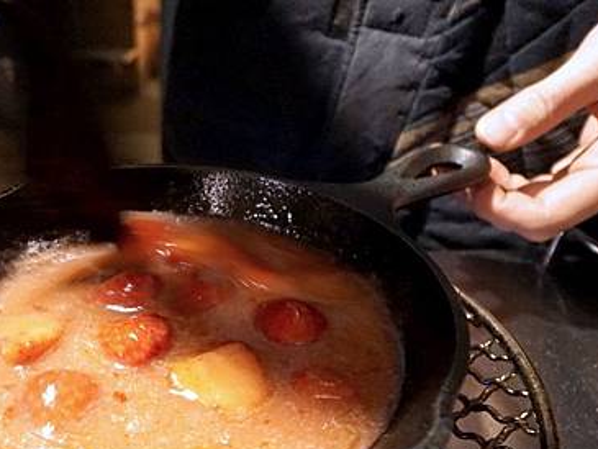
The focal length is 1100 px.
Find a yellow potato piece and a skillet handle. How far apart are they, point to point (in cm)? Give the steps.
Yellow potato piece: at (223, 377), depth ~ 36.5 cm
Skillet handle: at (415, 179), depth ~ 40.0 cm
Difference in the image plane ~ 10.0 cm
Depth difference = 40.0 - 36.5 = 3.5 cm
Straight-line distance = sqrt(difference in the image plane**2 + depth difference**2) = sqrt(10.0**2 + 3.5**2) = 10.6 cm
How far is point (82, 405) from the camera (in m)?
0.36
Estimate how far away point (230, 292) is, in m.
0.41
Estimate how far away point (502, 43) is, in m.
0.47
